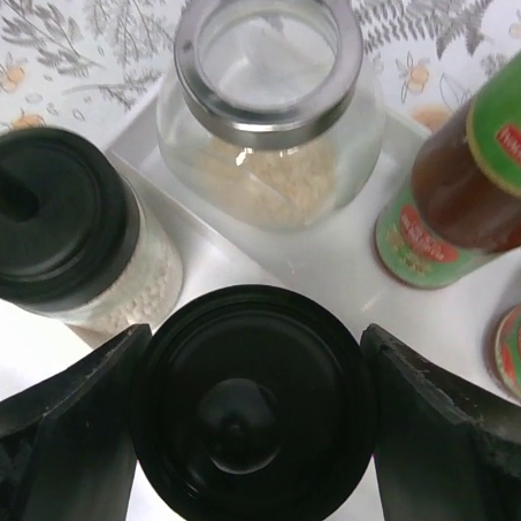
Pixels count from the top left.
Q: The gripper tips — how far from the black lid seen at (254, 424)?
A: 4 cm.
Q: Distance the end effector must still advance to come level with the white-lid jar seen at (272, 108)?
A: Around 7 cm to go.
